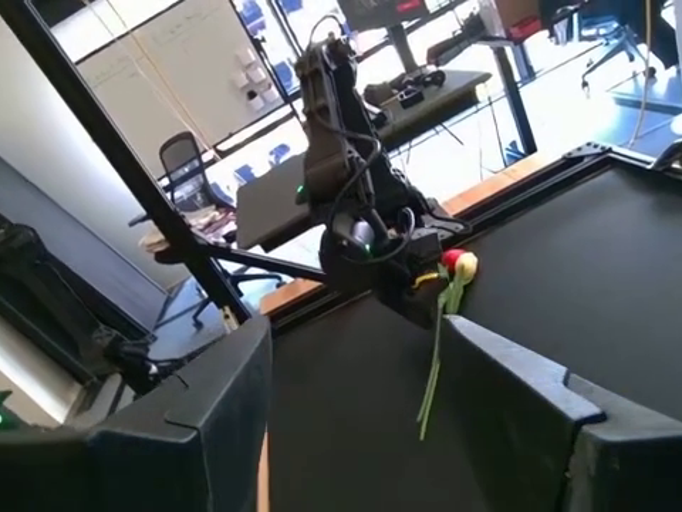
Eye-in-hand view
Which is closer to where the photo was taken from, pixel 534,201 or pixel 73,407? Pixel 534,201 is nearer.
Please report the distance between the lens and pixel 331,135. It's roughly 0.59 m from the lens.
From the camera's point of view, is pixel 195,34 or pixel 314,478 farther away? Pixel 195,34, I'd say.
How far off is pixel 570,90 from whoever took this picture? Estimated at 3.52 m.
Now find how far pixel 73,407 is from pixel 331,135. It's about 3.32 m.
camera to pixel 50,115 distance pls Roughly 3.17 m.
